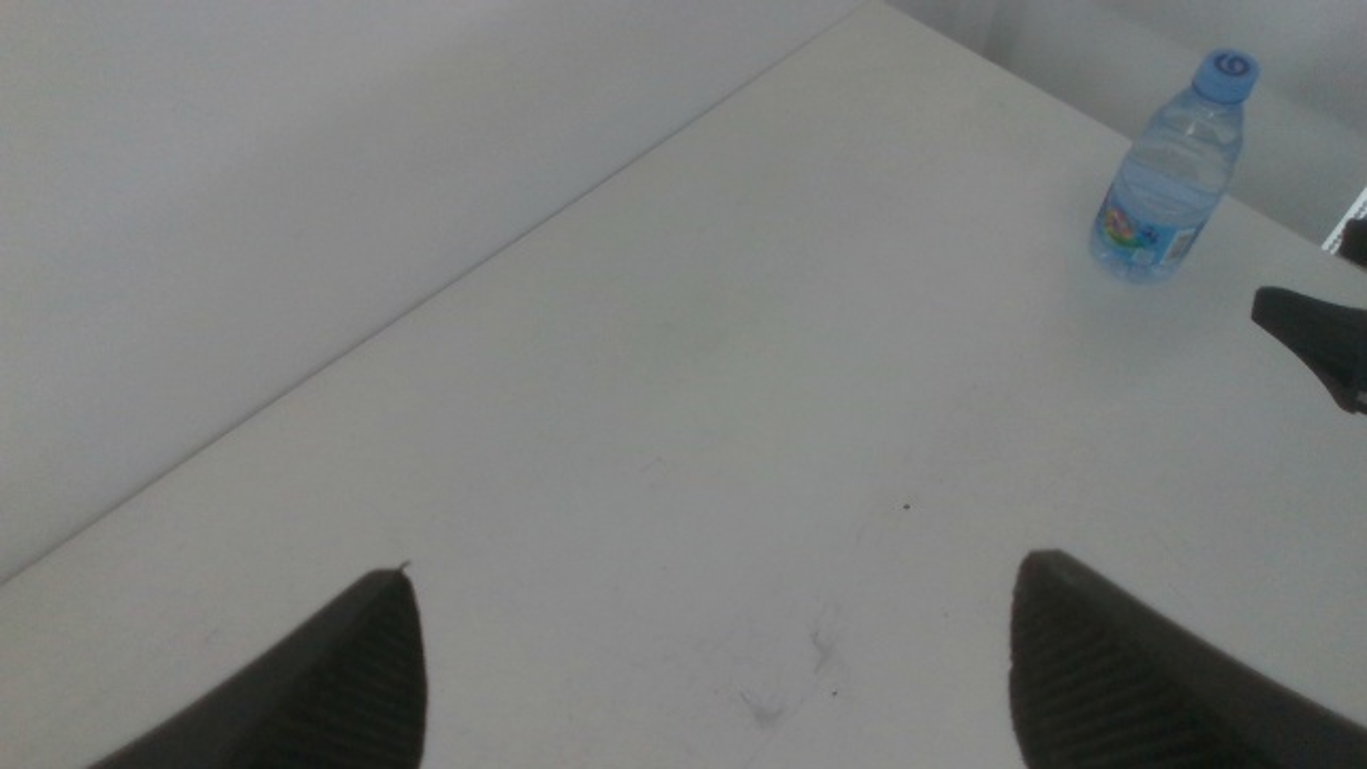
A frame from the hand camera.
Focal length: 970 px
Query: Before the grasp: does the bottle fit within a 0.098 m grip aperture?
Result: Yes.
